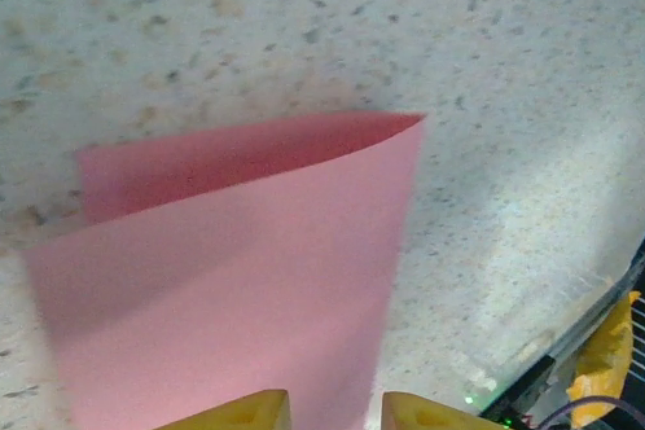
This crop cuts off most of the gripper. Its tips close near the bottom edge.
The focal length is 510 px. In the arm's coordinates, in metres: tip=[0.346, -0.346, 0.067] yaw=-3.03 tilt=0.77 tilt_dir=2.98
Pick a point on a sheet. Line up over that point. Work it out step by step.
Sheet: pixel (237, 260)
Where the gripper would land: (184, 272)
Offset right in the image ≈ 0.015 m
Offset up in the image ≈ -0.005 m (as if seen from straight overhead; perspective puts the point's pixel above the landing spot)
Image right, in the arm's axes = (cos(yaw), sin(yaw)) = (cos(-3.03), sin(-3.03)) = (-0.994, -0.111)
Image up, in the arm's axes = (-sin(yaw), cos(yaw)) = (0.111, -0.994)
Move = offset right × image right + offset up × image up = 0.015 × (-0.994, -0.111) + (-0.005) × (0.111, -0.994) = (-0.015, 0.003) m
Target = tip + move = (0.346, -0.346) + (-0.015, 0.003) = (0.331, -0.343) m
Distance to move = √((-0.015)² + 0.003²) = 0.015 m
Lined up before moving (within 0.02 m)? 0.015 < 0.02, so yes
